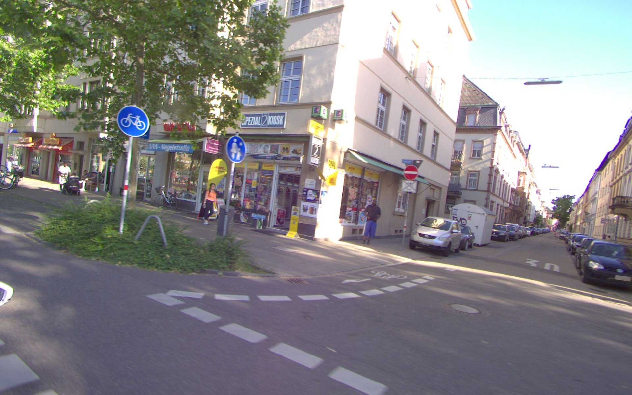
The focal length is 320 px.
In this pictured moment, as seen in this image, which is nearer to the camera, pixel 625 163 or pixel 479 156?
pixel 625 163

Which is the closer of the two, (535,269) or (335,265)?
(335,265)

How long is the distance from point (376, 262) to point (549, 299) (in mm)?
4288

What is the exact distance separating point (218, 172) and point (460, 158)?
1357 inches

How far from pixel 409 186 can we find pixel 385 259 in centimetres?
384

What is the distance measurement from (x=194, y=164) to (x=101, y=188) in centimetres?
743

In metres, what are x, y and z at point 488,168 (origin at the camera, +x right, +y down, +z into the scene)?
(21.00, -4.48, 39.94)

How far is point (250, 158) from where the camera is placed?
13937 mm

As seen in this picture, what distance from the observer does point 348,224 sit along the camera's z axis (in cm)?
1417

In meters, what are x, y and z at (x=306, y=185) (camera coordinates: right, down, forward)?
(-0.40, -0.78, 12.33)

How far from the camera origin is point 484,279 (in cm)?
877

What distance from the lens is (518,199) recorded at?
61582mm

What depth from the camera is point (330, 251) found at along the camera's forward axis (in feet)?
34.4

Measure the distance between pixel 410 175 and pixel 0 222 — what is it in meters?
13.2

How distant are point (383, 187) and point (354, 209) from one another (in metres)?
2.66

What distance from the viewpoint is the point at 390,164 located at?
1589cm

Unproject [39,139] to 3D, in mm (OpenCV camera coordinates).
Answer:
(-23264, -5365, 27201)

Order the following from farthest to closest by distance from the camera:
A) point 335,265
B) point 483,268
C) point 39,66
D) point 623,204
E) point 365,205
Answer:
point 623,204, point 365,205, point 483,268, point 335,265, point 39,66

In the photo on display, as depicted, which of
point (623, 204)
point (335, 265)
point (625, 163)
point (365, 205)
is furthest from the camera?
point (625, 163)

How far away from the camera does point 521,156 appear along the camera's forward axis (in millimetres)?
62345

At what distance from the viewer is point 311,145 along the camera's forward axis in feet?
37.6

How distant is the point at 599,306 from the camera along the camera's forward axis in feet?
24.4

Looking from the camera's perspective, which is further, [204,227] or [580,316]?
[204,227]
